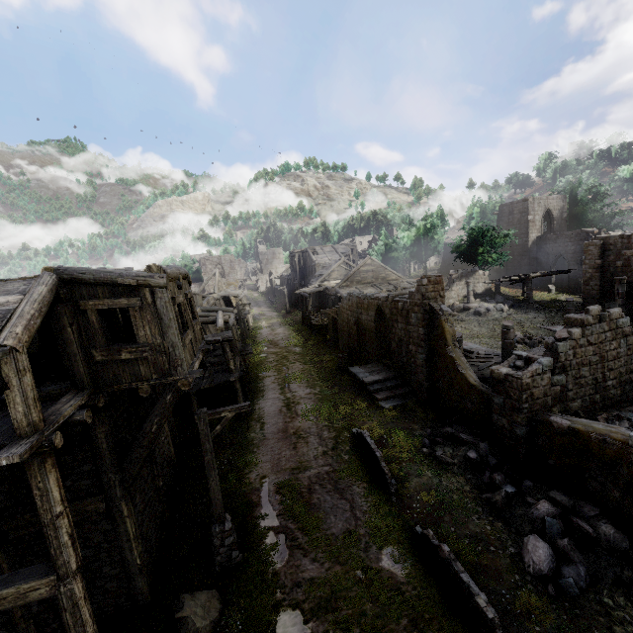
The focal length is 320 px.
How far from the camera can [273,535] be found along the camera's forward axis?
1005 cm

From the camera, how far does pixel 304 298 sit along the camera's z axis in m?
41.1

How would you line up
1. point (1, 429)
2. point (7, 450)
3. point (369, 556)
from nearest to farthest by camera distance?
point (7, 450) → point (1, 429) → point (369, 556)

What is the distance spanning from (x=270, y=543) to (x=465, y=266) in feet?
155

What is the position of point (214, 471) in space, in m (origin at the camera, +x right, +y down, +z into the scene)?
(-2.99, 4.53, 9.26)

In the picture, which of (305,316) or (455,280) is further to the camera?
(305,316)

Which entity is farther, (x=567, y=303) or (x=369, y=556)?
(x=567, y=303)

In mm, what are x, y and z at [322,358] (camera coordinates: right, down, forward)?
(546, 3569, 26875)

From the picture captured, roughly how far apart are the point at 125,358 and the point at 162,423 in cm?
200

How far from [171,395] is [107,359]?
1777mm

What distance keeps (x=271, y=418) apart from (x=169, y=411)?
9.02m

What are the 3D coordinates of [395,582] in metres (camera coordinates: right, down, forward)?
(2.09, 7.06, 8.41)

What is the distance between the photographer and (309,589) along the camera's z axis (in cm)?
837

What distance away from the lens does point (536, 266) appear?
124 feet

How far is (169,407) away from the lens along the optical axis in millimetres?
8414

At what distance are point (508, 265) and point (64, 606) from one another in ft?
152

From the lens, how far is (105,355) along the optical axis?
25.8ft

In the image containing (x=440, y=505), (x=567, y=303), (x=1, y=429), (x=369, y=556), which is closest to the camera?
(x=1, y=429)

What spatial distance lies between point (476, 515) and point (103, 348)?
12.2 m

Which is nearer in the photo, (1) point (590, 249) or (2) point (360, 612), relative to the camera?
(2) point (360, 612)

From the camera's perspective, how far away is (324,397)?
19.0 metres

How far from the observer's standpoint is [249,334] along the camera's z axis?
4081 cm

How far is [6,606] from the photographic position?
5789mm
